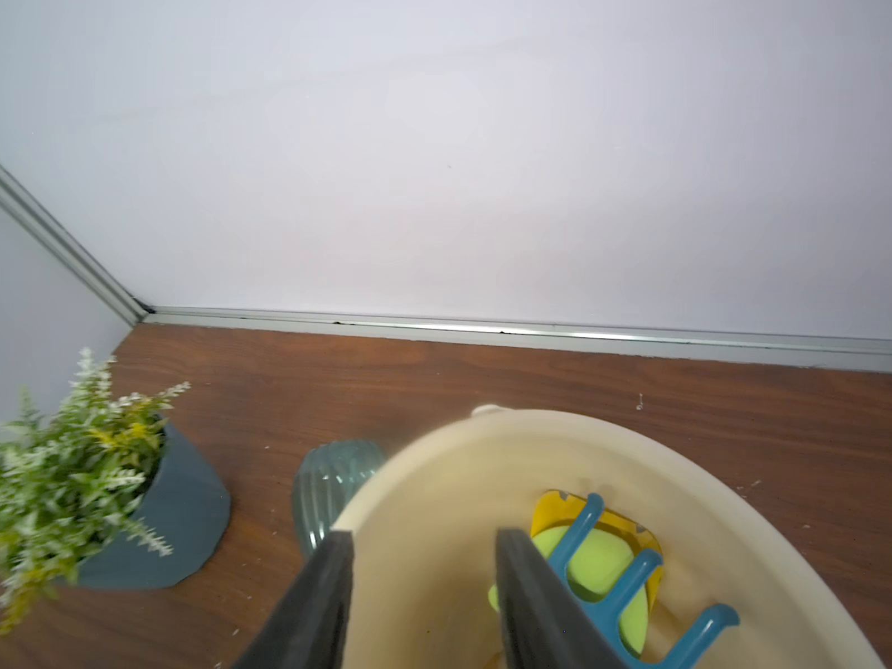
Answer true or false: in the wrist camera view, the gripper is to the right of the lime-green trowel seen at 601,559. Answer: False.
Sweeping right in the camera image, does the gripper travel away from or toward the yellow scoop seen at 551,509? Answer: Toward.
